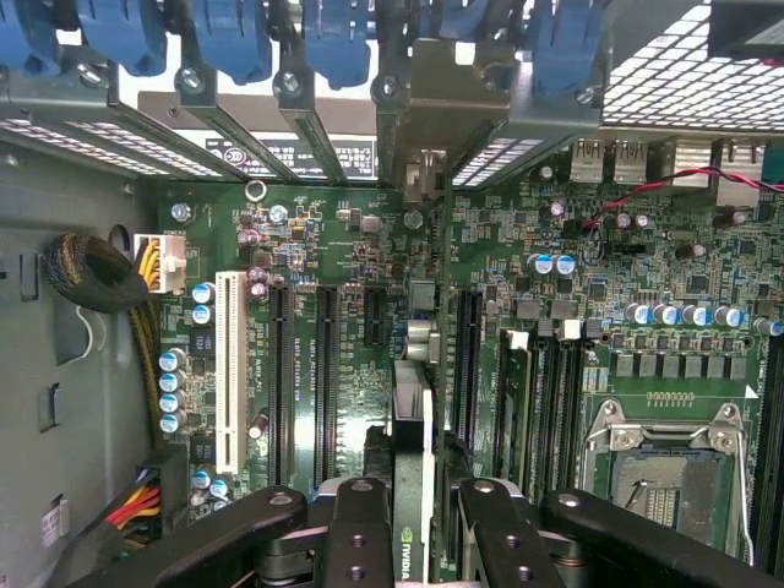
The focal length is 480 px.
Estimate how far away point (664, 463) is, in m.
0.22
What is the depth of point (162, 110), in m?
0.11
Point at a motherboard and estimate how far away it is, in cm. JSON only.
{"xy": [583, 348], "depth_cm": 21.1}
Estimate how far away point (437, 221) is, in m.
0.21
